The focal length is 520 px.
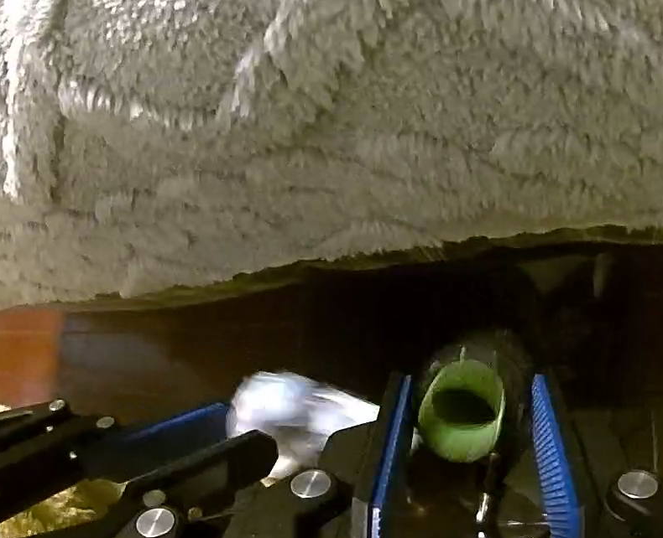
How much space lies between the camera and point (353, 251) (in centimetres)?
16.6

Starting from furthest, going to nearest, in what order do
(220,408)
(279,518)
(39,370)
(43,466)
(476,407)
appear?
(39,370), (220,408), (43,466), (476,407), (279,518)

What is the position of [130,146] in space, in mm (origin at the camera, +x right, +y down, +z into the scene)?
(-53, -31, 125)

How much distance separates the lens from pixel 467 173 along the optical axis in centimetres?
11.6

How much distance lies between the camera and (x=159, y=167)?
133 millimetres

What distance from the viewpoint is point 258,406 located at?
0.167 meters

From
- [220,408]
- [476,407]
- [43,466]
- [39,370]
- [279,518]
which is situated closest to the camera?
[279,518]

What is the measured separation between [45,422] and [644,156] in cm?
21.3

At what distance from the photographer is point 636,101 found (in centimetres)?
8.2

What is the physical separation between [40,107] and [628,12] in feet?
0.440

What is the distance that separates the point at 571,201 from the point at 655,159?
0.083 ft

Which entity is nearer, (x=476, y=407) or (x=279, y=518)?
(x=279, y=518)

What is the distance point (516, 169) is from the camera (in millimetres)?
108

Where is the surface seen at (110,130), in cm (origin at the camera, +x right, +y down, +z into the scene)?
(-5.8, -3.4, 12.0)

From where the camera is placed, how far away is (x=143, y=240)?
177 millimetres

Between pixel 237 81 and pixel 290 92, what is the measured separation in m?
0.011

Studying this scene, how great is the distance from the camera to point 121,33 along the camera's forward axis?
9.3cm

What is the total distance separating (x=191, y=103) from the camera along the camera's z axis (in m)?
0.109

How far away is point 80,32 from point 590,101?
0.107 m

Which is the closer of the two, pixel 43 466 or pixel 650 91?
pixel 650 91

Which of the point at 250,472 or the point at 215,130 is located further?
the point at 250,472

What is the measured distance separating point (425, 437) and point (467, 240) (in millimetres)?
75

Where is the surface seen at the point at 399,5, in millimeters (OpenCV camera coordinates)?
(9, -43, 76)
